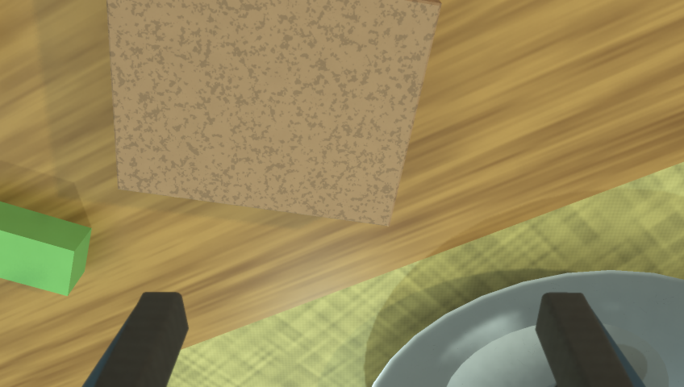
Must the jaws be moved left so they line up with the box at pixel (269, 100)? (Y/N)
Y

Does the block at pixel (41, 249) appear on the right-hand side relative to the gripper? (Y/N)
N

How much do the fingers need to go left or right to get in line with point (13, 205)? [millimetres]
171mm to the left

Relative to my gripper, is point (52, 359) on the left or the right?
left

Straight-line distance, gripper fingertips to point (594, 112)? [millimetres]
189mm

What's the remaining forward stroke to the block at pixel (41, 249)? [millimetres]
132mm

